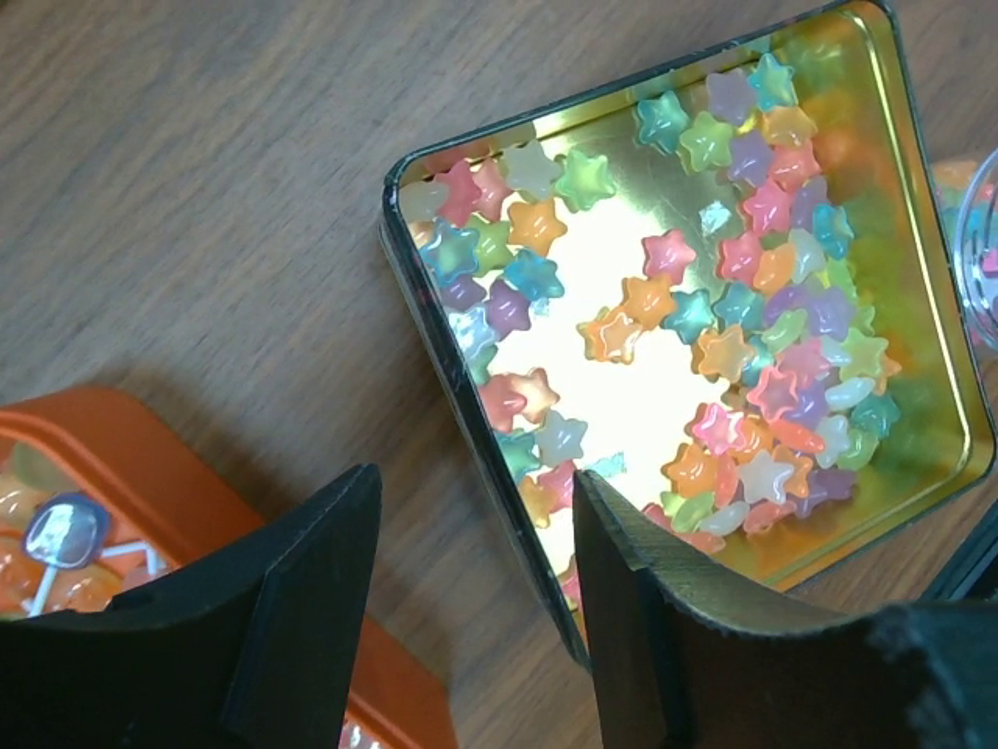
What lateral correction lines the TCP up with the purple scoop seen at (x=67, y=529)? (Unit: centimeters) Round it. 13 left
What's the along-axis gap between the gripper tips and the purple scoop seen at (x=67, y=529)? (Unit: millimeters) 10
